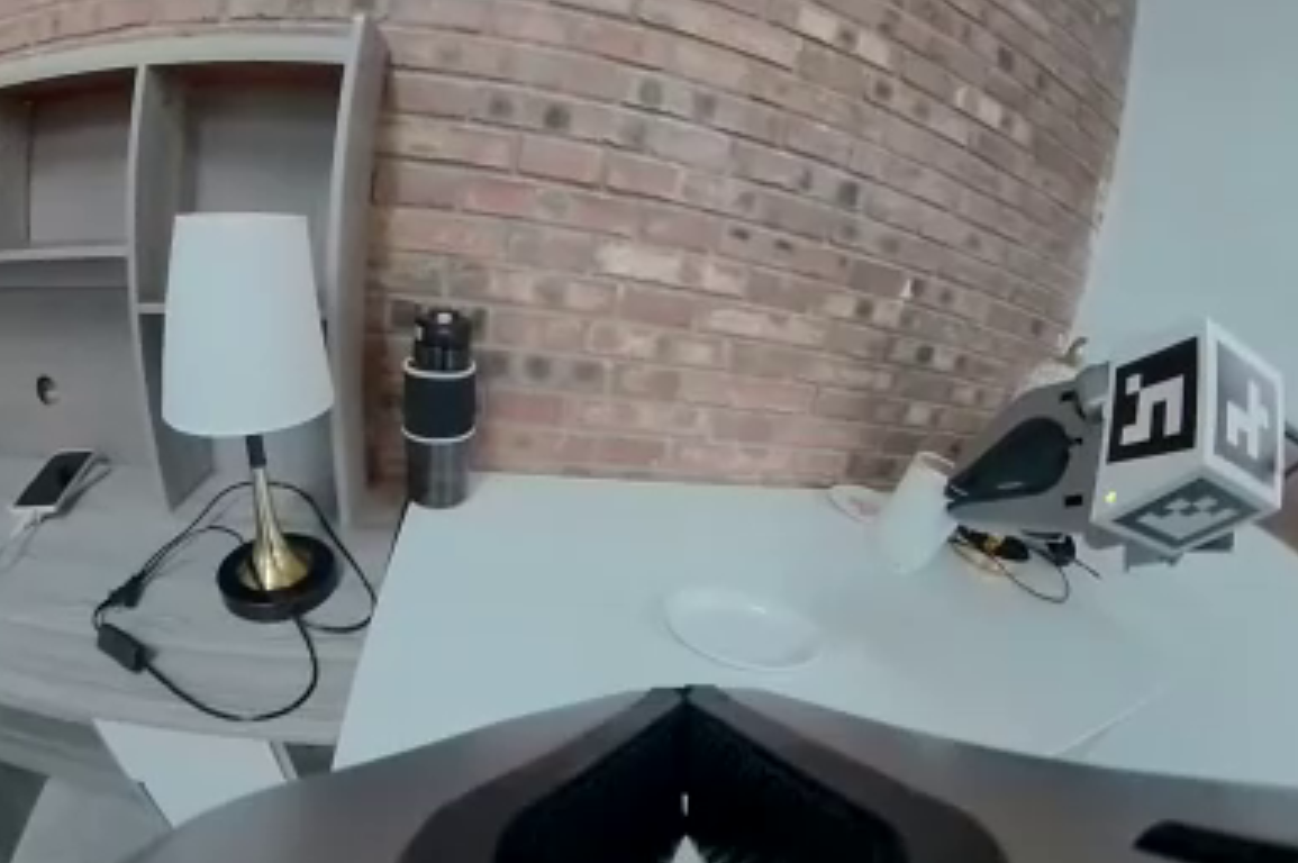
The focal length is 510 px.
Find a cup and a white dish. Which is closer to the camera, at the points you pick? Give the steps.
Cup: at (911, 524), depth ~ 34.3 cm
White dish: at (726, 625), depth ~ 54.2 cm
Compare the depths: 34.3 < 54.2
Closer: cup
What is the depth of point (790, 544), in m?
0.744
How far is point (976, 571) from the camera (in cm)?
76.6
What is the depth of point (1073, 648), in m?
0.597
